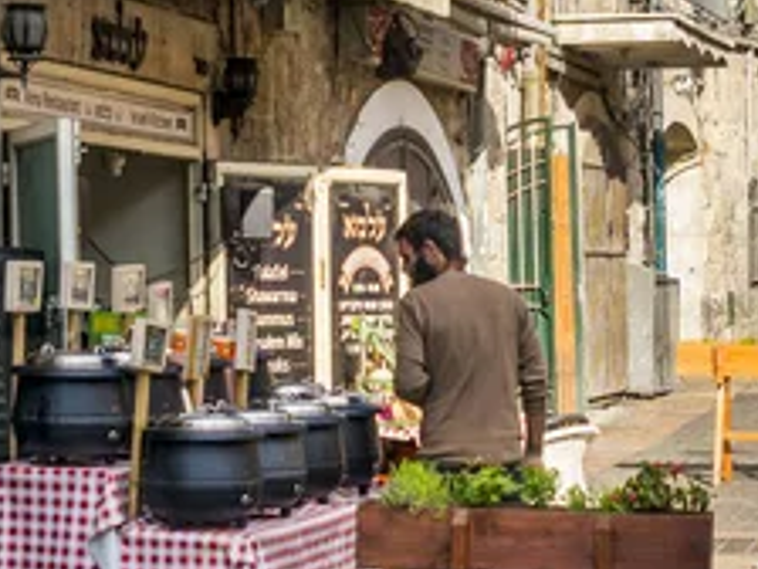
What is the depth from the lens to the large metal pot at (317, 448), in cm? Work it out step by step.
Edge pixels: (286, 400), (324, 498)
Physical size across the view ≈ 34.0 cm
Apparent size = √((324 - 286)² + (498 - 400)²) = 105 px
Focal length ≈ 2710 px
Distance = focal length · physical size / apparent size = 2710 · 34.0 / 105 = 877.5 cm
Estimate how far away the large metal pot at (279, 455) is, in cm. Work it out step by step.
Edge pixels: (267, 410), (285, 512)
Physical size across the view ≈ 32.2 cm
Apparent size = √((285 - 267)² + (512 - 410)²) = 104 px
Distance = focal length · physical size / apparent size = 2710 · 32.2 / 104 = 839.1 cm
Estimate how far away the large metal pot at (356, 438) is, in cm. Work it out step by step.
Edge pixels: (355, 395), (365, 492)
Physical size across the view ≈ 33.1 cm
Apparent size = √((365 - 355)² + (492 - 395)²) = 98 px
Distance = focal length · physical size / apparent size = 2710 · 33.1 / 98 = 915.3 cm
